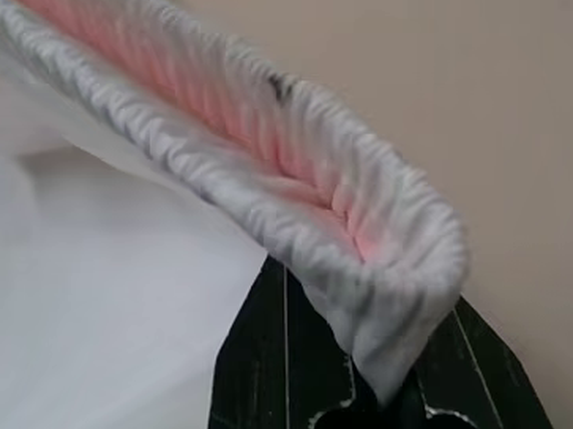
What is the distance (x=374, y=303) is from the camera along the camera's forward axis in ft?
0.205

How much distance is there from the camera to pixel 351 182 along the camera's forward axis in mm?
72

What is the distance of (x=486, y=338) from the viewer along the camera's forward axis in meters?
0.067

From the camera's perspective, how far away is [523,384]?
63mm

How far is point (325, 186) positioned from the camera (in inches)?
2.91

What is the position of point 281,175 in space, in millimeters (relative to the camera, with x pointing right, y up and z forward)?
(-1, 5, 77)

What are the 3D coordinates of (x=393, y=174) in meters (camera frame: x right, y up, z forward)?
(0.012, 0.005, 0.069)

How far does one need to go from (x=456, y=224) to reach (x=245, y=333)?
0.025 m

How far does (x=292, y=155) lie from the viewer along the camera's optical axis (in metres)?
0.077

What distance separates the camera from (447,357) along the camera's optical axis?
64mm

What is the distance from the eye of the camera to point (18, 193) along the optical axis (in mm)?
197

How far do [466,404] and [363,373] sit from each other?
0.41 inches

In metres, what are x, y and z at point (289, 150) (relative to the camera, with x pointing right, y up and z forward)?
(0.000, 0.008, 0.077)

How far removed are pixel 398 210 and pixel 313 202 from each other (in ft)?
0.034

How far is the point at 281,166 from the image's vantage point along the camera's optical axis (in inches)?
3.07
